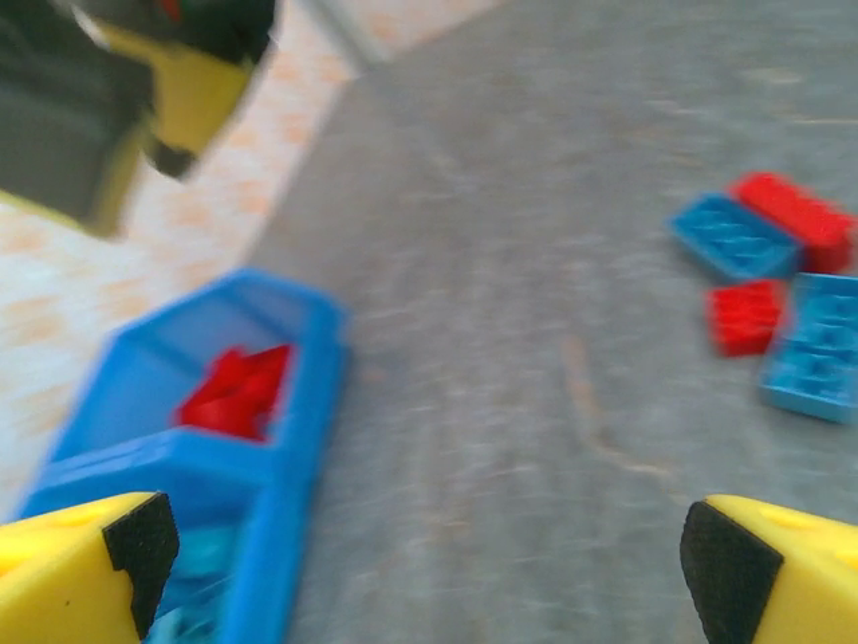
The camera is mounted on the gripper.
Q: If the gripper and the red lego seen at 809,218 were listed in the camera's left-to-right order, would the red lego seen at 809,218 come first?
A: no
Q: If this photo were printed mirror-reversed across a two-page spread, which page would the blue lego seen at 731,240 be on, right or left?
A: left
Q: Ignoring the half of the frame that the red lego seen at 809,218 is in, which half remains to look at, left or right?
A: left
